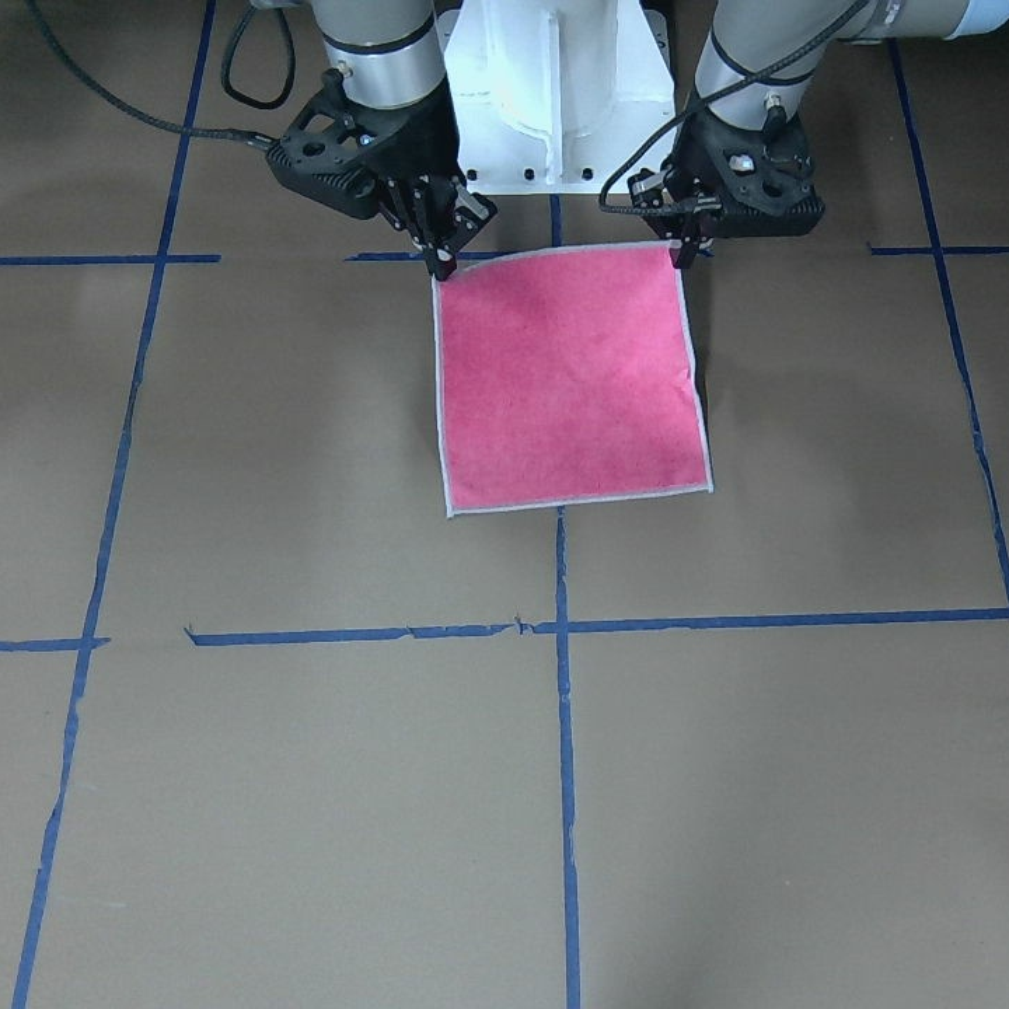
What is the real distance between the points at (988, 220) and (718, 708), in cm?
61.6
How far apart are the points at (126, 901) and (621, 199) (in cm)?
78.4
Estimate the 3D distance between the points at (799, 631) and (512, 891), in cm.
31.9
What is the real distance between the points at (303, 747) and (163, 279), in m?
0.50
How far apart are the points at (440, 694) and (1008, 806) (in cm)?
47.4
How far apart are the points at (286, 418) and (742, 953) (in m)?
0.61
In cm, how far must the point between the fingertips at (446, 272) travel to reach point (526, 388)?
13.4
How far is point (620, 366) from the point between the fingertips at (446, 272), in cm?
18.4
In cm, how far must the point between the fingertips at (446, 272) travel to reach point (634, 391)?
20.5
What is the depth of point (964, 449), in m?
0.92
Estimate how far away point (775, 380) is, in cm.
94.5
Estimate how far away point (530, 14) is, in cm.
91.5
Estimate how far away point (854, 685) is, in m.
0.82
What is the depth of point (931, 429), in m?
0.93
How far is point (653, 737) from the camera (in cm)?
79.7
